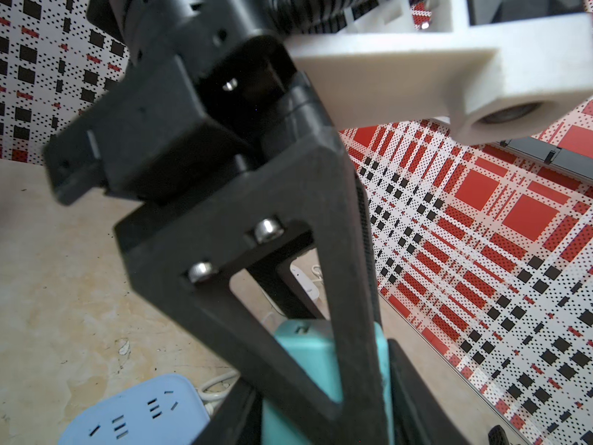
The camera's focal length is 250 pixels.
How far from the camera would you say point 407,210 is?
approximately 67.1 cm
What's the z-distance of the plug @ 307,362 from the camera?
approximately 7.8 cm
Depth reading at point 413,349?
approximately 51.6 cm
